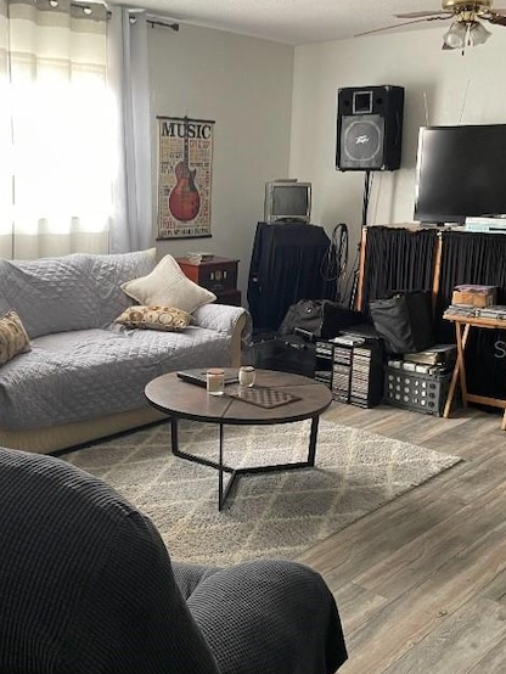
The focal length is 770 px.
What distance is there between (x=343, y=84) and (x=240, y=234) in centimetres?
137

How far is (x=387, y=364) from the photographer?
481cm

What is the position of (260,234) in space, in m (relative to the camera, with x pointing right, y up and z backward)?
(0.06, 0.76, -5.74)

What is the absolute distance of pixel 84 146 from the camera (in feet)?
15.7

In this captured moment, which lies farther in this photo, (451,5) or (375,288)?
(375,288)

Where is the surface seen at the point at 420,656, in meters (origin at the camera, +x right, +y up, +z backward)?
(0.49, -0.93, -2.28)

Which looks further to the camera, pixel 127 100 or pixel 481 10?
pixel 127 100

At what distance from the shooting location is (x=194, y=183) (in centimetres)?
560

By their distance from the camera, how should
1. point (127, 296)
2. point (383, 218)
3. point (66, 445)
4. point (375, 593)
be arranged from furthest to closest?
1. point (383, 218)
2. point (127, 296)
3. point (66, 445)
4. point (375, 593)

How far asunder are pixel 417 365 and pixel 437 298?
0.54 meters

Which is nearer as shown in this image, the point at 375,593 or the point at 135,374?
the point at 375,593

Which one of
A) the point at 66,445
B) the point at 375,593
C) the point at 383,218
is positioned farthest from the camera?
the point at 383,218

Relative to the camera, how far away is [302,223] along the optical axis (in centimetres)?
581

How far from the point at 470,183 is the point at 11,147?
2.86 m

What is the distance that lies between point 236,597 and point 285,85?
547cm

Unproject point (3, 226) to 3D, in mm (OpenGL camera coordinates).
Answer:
(-1468, 647, -4470)

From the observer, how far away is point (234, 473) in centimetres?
344

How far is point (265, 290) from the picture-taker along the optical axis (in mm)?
5753

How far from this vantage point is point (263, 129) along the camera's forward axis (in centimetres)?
610

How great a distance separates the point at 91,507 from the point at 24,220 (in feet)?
13.4

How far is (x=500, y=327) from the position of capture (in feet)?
14.8

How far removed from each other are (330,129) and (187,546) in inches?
162

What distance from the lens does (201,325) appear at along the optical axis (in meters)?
4.67
